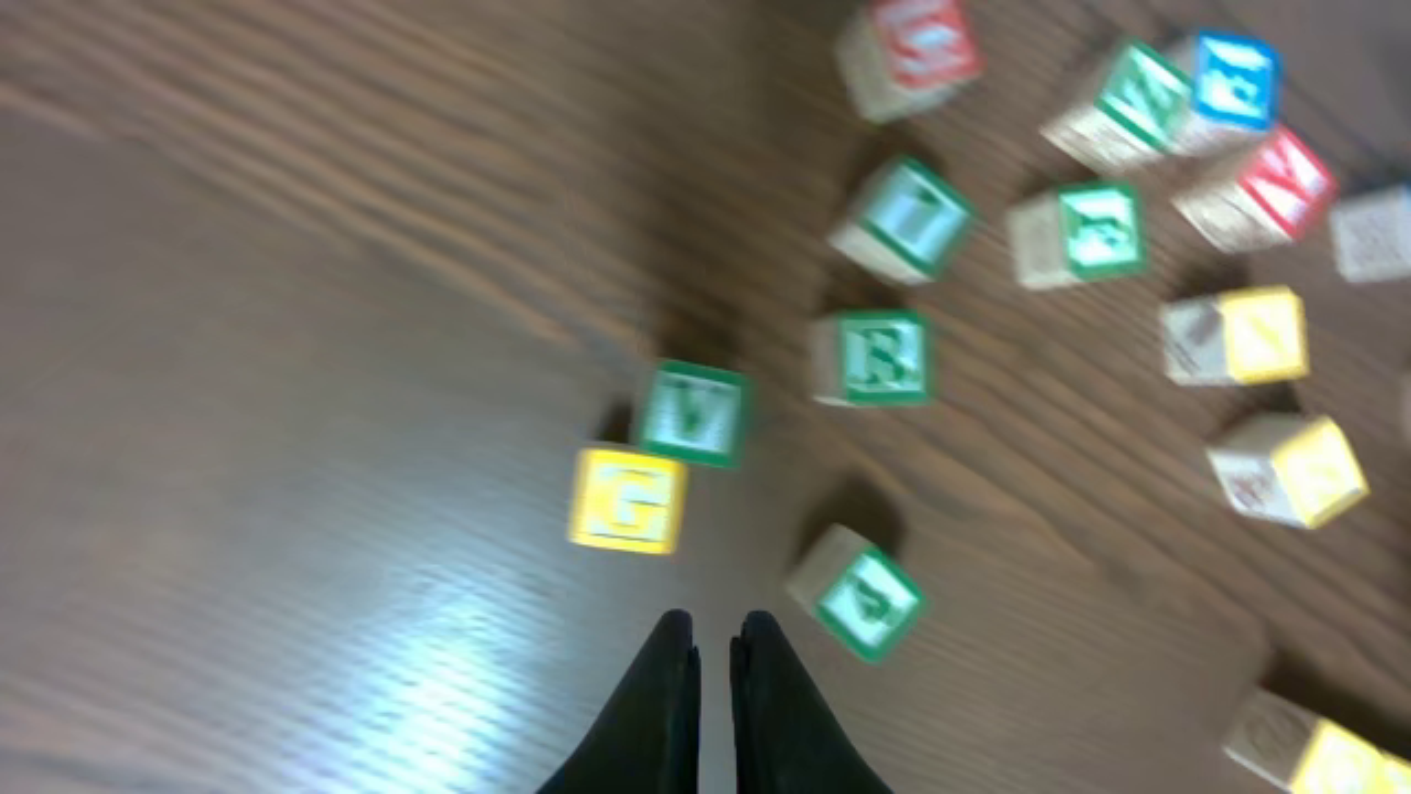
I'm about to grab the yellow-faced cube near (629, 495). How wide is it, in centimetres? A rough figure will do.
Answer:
Looks like 3 cm.
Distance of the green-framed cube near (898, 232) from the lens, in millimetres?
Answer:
I'd estimate 236 mm.
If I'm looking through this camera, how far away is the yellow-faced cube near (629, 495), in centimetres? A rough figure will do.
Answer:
It's roughly 22 cm from the lens.
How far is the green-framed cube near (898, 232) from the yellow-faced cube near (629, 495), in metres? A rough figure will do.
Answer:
It comes to 0.12 m.
